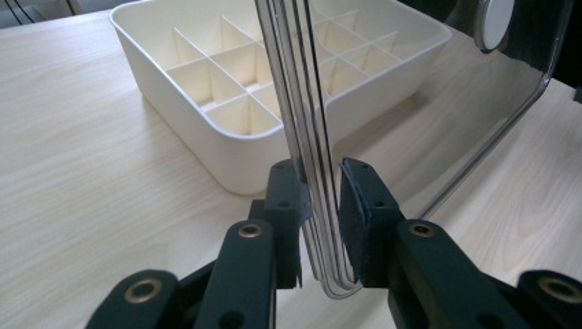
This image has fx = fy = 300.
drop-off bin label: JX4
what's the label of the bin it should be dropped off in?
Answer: the drop-off bin's label is JX4.
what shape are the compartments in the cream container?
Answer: they're square-ish, laid out in a grid.
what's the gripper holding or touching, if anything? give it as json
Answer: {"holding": "a bundle of thin, shiny metal or clear strips with rounded ends"}
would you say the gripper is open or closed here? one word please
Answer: closed
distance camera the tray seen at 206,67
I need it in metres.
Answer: 0.279 meters.
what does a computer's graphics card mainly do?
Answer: renders images for the display
